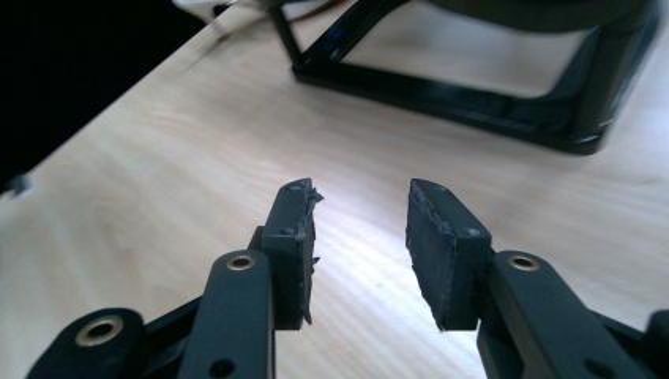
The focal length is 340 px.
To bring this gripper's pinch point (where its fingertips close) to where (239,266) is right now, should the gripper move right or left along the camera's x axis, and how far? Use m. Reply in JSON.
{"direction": "left", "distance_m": 0.028}

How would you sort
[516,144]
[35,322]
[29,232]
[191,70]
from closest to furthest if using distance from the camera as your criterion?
[516,144] → [35,322] → [29,232] → [191,70]

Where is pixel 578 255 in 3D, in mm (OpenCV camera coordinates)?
(125, 34, 174)

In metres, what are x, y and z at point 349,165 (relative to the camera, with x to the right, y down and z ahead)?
(0.012, -0.018, 0.261)

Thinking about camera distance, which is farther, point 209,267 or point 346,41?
point 346,41

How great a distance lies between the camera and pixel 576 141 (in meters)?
0.198

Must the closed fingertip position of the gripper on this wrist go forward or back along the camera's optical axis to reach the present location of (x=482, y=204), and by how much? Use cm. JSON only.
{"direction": "forward", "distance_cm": 9.5}

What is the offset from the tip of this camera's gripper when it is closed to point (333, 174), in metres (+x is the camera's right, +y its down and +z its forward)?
(-0.009, -0.018, 0.148)

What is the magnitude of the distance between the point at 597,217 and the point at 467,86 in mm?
134

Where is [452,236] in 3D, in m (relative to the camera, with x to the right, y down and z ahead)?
(0.026, 0.010, 0.075)

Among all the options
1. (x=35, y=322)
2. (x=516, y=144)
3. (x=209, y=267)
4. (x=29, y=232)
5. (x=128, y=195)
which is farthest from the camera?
(x=29, y=232)

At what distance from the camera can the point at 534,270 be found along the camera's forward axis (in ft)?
0.220

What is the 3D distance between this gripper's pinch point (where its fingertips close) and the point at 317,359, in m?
0.115

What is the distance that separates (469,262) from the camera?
0.075m

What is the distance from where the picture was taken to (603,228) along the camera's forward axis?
6.98 inches

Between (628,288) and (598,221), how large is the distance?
0.117ft

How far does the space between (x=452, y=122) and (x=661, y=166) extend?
0.390ft

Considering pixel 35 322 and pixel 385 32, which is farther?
pixel 385 32

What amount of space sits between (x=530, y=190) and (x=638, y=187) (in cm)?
5.1

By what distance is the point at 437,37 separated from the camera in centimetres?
31.7

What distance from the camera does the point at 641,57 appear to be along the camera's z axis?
21.7cm

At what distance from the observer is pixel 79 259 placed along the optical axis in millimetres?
303

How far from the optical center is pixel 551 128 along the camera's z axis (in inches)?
8.16

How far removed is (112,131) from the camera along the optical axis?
422 millimetres

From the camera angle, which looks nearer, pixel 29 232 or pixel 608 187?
pixel 608 187

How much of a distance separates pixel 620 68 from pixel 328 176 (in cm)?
17.9

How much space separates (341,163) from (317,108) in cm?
7.6
